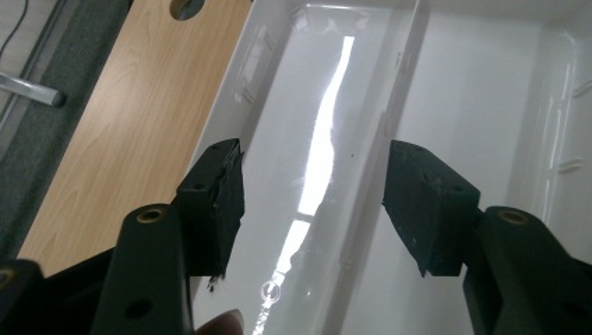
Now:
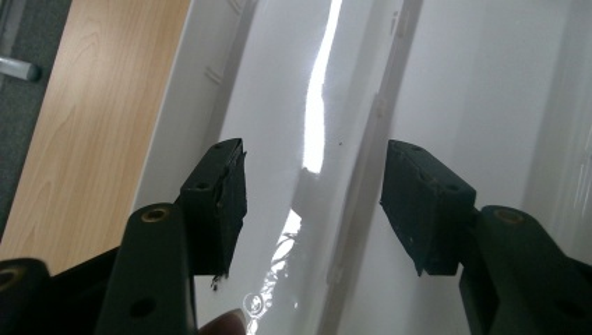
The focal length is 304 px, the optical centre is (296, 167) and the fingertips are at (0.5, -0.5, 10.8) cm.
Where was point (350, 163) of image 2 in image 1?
[360, 172]
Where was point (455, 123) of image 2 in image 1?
[450, 142]
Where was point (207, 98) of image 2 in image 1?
[241, 115]
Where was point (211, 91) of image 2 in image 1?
[245, 109]
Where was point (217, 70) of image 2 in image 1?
[252, 92]
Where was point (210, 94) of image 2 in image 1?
[244, 112]
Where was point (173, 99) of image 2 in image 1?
[215, 112]
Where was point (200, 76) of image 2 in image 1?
[239, 95]
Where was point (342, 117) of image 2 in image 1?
[354, 134]
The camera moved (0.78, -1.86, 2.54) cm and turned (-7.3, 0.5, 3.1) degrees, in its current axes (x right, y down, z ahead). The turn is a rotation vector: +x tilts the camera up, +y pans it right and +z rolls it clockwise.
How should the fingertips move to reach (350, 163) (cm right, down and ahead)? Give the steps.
In image 1: (360, 172)
Lens distortion: small
Without the rotation = (360, 172) rotated by (7.3, -0.5, -3.1) degrees = (357, 130)
Shift in y = 130 − 163 = -33 px
Pixels from centre = 130 − 167 = -37 px
Depth = (focal length × move down − pixels from centre × move ahead) ÷ shift = (304 × (-1.86) − (-37) × 2.54) ÷ (-33) = (-565.44 − (-93.98)) ÷ (-33) = -471.46 ÷ (-33) = 14.3 cm
Right of the camera = (x − centre x) × depth ÷ focal length = (350 − 296) × 14.3 ÷ 304 = 2.5 cm
Down from the camera = (y − centre y) × depth ÷ focal length = (163 − 167) × 14.3 ÷ 304 = -0.2 cm
From the fingertips = (right, down, depth) − fingertips = (2.5, -0.2, 14.3) − (0.5, -0.5, 10.8) = (2.0, 0.3, 3.5) cm
Is that point where the fingertips would close? no
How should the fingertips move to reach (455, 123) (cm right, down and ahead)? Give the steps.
In image 1: (450, 142)
Lens distortion: small
Without the rotation = (450, 142) rotated by (7.3, -0.5, -3.1) degrees = (447, 94)
Shift in y = 94 − 123 = -29 px
Pixels from centre = 94 − 167 = -73 px
Depth = (focal length × move down − pixels from centre × move ahead) ÷ shift = (304 × (-1.86) − (-73) × 2.54) ÷ (-29) = (-565.44 − (-185.42)) ÷ (-29) = -380.02 ÷ (-29) = 13.1 cm
Right of the camera = (x − centre x) × depth ÷ focal length = (455 − 296) × 13.1 ÷ 304 = 6.9 cm
Down from the camera = (y − centre y) × depth ÷ focal length = (123 − 167) × 13.1 ÷ 304 = -1.9 cm
From the fingertips = (right, down, depth) − fingertips = (6.9, -1.9, 13.1) − (0.5, -0.5, 10.8) = (6.4, -1.4, 2.3) cm
Is that point where the fingertips would close? no
